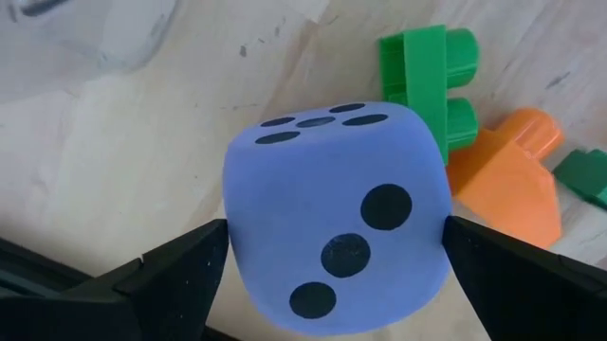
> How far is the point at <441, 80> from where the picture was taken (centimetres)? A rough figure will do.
Around 13 centimetres
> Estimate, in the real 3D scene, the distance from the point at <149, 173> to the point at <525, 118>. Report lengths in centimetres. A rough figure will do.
Around 20 centimetres
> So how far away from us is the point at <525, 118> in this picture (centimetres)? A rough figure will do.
Around 15 centimetres
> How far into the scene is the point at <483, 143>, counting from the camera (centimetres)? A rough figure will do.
Around 15 centimetres
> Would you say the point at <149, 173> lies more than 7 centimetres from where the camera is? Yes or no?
Yes
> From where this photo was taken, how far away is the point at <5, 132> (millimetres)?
Around 174 millimetres
